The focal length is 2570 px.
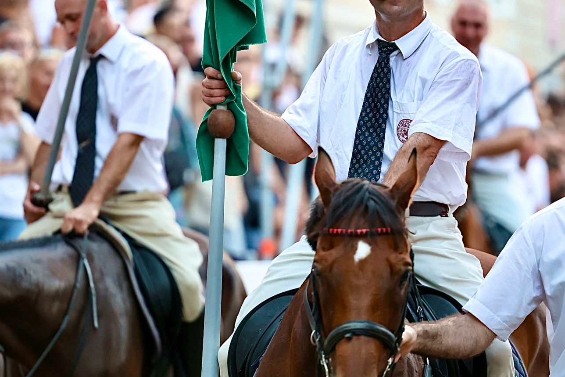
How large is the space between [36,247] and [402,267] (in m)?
5.54

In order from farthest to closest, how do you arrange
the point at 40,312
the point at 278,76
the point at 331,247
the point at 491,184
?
the point at 278,76 > the point at 491,184 > the point at 40,312 > the point at 331,247

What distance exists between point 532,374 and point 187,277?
8.11 feet

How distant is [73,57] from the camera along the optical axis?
13.0 meters

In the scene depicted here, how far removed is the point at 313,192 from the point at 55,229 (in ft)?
49.5

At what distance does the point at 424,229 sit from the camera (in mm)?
9787

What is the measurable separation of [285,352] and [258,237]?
1806cm

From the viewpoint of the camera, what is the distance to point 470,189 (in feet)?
62.9

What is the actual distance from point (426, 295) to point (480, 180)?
33.3 ft

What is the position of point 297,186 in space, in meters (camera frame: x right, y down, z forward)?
(0.14, -0.02, 23.44)

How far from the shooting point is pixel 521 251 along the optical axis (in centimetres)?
873

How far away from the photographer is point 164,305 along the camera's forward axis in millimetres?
13513

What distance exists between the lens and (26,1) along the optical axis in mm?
22193

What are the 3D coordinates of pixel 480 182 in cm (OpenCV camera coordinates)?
(151, -5, 1957)

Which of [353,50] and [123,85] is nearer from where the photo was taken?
[353,50]

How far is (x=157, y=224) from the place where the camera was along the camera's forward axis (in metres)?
13.9

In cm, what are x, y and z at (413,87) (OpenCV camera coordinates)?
(49, -38, 970)

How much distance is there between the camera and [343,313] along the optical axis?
7.39m

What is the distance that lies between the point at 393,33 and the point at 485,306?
1.59m

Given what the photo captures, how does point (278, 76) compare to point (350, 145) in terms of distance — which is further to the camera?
point (278, 76)

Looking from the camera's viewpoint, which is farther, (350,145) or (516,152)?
(516,152)

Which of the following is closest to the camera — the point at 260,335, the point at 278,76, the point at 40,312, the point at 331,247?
the point at 331,247

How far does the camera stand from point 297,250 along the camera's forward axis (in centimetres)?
996
